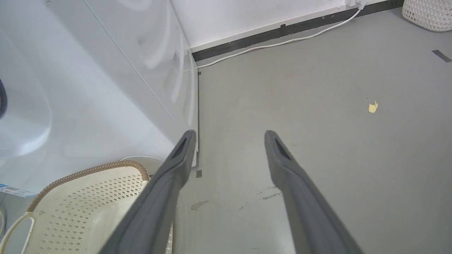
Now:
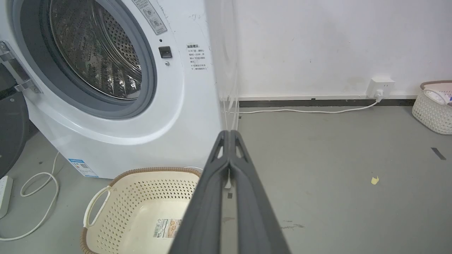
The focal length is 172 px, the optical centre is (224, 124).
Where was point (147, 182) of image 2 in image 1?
[84, 190]
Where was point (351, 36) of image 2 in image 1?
out of view
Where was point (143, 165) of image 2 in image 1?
[72, 171]
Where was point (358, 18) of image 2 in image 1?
out of view
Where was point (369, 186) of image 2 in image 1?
[368, 117]
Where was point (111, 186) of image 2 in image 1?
[31, 211]
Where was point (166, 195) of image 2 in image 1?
[120, 196]
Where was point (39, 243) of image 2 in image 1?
out of view
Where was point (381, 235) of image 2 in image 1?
[393, 175]
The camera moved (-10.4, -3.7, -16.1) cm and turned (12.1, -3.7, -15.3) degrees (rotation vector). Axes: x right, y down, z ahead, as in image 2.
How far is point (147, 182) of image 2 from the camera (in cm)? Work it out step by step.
In image 1: (84, 190)
Lens distortion: too large to triangulate
Depth by eye ≈ 55.5 cm
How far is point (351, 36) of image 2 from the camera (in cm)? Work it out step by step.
In image 1: out of view, so can't triangulate
Depth by eye ≈ 71.5 cm
